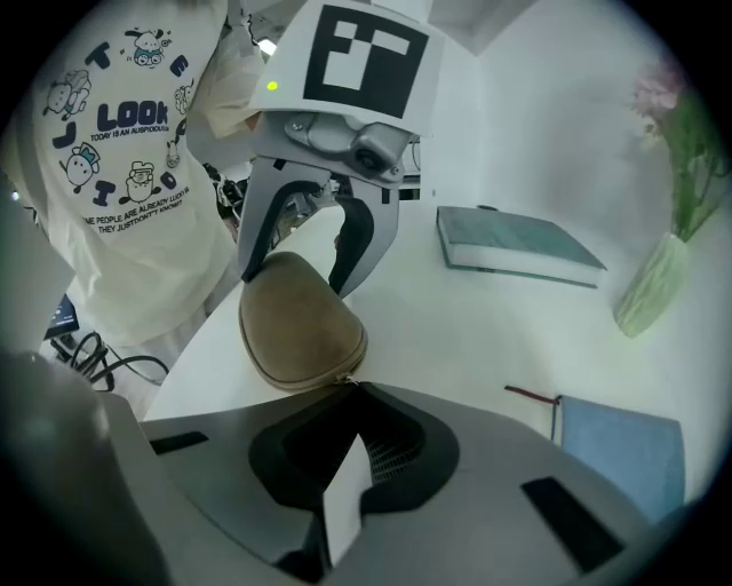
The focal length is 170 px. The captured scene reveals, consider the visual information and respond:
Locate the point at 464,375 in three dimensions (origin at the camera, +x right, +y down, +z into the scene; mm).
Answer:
(68, 55, 104)

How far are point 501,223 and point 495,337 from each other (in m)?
0.18

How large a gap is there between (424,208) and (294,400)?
0.44 meters

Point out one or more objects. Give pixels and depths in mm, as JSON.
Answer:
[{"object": "counter", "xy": [480, 322], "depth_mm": 134}]

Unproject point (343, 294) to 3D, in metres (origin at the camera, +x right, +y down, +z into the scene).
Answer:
(-0.020, -0.002, 0.161)

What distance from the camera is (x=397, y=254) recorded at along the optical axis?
235 mm

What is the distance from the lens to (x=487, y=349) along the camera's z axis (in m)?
0.11

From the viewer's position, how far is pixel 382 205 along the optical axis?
123mm

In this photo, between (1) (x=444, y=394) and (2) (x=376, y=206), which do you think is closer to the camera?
(1) (x=444, y=394)

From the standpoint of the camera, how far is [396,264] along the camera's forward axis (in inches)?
8.54

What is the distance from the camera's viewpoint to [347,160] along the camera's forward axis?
9.4cm

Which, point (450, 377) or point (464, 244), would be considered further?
point (464, 244)

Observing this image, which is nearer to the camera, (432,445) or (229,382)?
(432,445)

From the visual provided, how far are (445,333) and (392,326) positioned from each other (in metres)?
0.04

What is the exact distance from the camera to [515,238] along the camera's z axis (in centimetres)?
16.5

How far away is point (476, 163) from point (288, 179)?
719 mm

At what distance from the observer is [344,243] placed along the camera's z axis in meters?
0.16

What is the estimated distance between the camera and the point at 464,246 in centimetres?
18.4
